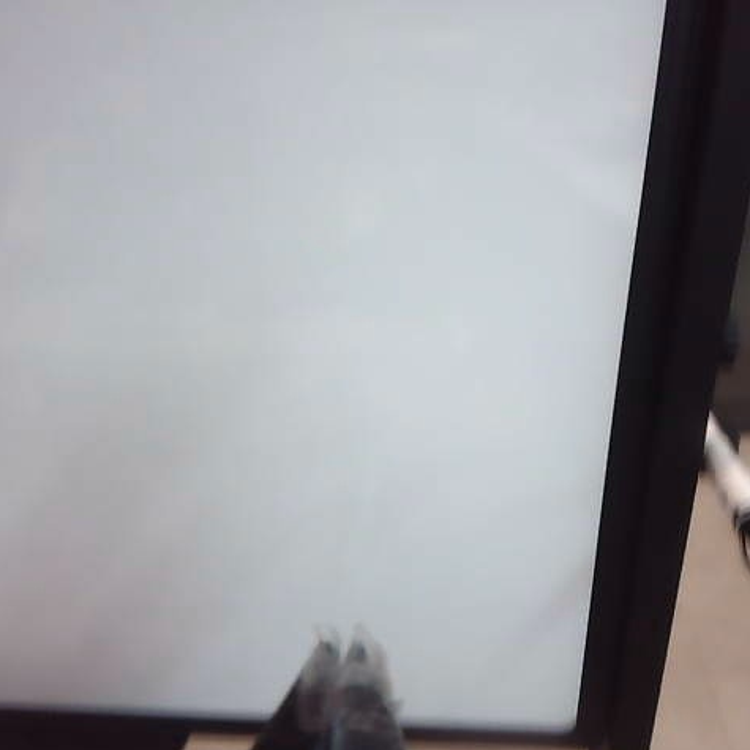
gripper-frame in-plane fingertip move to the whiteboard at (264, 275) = left by 58 mm, down by 43 mm
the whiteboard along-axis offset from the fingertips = 224 mm
